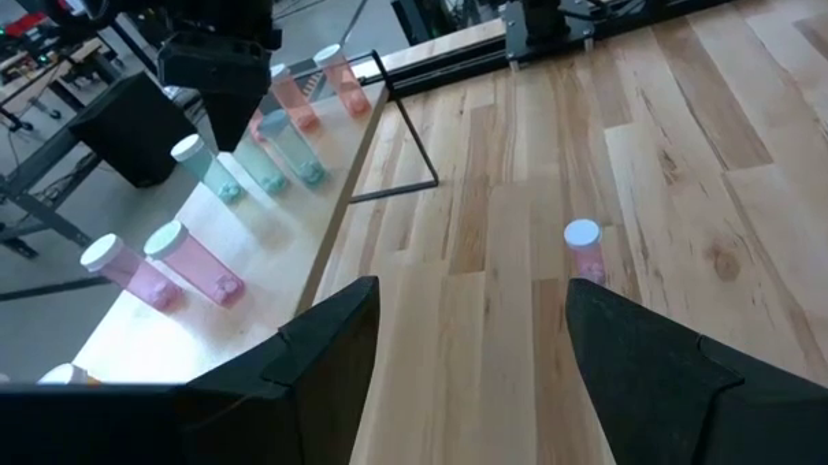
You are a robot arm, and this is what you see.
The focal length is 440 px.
To center on the pink bottle seen at x=174, y=248, the arm must translate left.
The fingertips would come level with the pink bottle seen at x=174, y=248 after a forward move of 15.8 cm.
